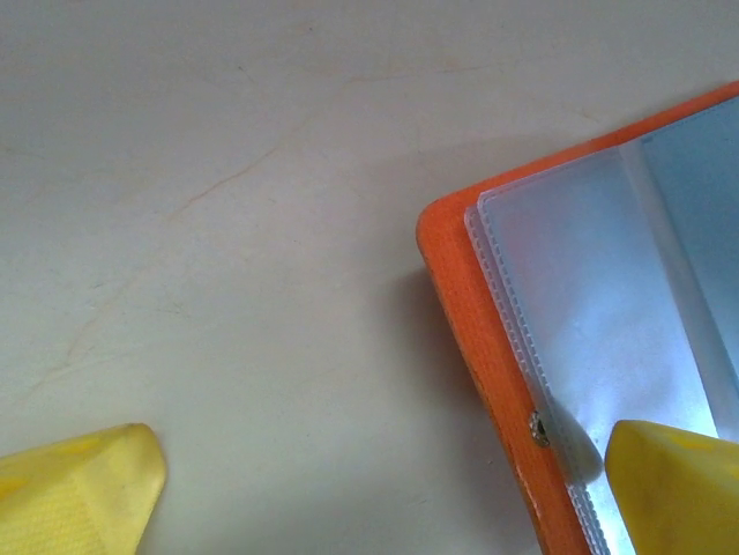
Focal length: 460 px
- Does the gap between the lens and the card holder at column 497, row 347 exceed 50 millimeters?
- Yes
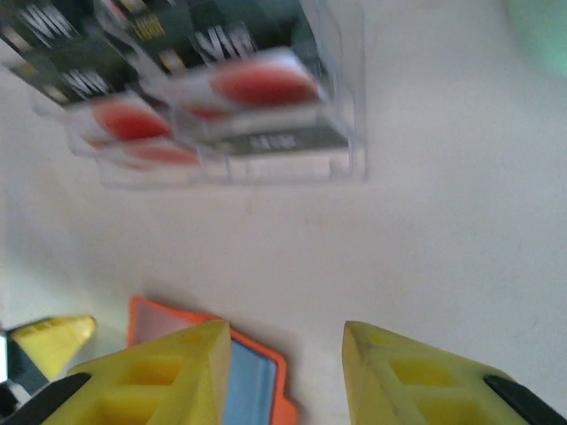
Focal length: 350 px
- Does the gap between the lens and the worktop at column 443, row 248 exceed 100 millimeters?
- Yes
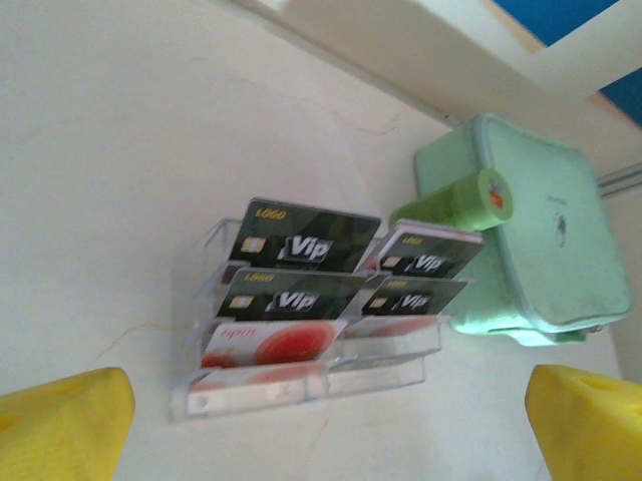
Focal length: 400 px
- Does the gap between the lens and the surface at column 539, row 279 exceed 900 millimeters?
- No
